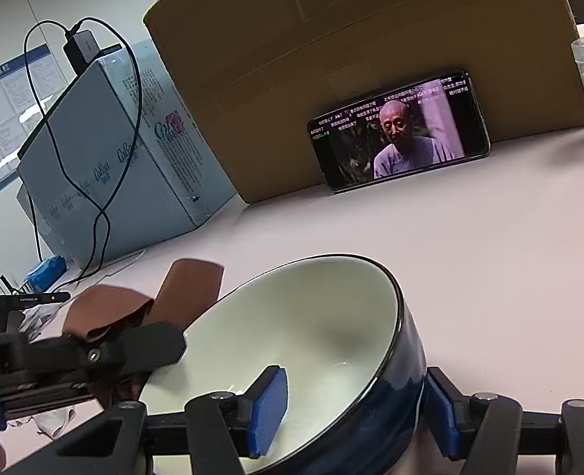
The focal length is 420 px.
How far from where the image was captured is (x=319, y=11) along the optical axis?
349 millimetres

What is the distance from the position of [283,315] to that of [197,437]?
9.6cm

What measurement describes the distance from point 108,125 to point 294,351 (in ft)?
1.66

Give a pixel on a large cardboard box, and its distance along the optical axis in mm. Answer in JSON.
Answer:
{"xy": [364, 13], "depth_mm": 331}

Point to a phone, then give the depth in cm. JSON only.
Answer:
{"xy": [398, 131], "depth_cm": 36.1}

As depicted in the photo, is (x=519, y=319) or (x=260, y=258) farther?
(x=260, y=258)

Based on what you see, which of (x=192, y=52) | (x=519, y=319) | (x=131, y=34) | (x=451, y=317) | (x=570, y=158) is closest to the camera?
(x=519, y=319)

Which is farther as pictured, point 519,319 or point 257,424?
point 519,319

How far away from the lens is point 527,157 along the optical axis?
0.954ft

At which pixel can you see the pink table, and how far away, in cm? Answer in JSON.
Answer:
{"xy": [580, 270], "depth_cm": 16.8}

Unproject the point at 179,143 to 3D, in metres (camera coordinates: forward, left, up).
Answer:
(0.579, 0.160, 0.132)

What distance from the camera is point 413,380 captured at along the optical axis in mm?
113

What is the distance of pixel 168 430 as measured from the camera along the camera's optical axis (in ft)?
0.30

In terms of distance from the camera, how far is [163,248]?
60.7 cm

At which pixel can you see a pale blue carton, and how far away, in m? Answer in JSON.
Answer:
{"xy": [89, 168], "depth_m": 0.629}

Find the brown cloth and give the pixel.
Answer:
(187,279)

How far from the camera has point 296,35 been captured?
1.230 ft

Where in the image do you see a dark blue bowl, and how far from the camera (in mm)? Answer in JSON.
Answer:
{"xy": [329, 327], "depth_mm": 162}

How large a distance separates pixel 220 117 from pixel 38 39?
10.387 ft

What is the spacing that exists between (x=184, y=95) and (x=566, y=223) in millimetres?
435

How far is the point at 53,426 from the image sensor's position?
0.30 m

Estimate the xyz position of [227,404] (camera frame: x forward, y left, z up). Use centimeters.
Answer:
(10.0, 1.7, -4.1)

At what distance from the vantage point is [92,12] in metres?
2.96
